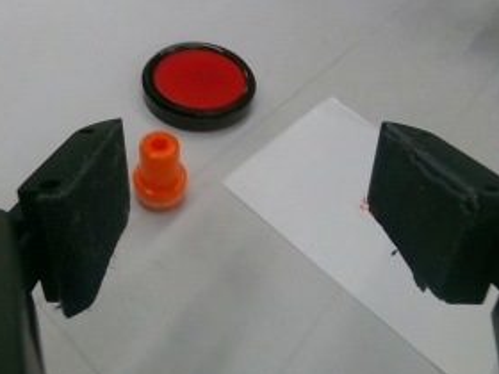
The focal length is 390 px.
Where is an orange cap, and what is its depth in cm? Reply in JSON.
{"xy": [159, 177], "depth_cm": 17.5}
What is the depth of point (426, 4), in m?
0.346
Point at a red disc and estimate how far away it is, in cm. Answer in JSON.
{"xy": [200, 79], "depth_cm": 23.4}
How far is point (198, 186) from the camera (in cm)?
20.2
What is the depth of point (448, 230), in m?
0.082
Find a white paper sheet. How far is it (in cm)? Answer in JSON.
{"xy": [302, 182], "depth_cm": 21.1}
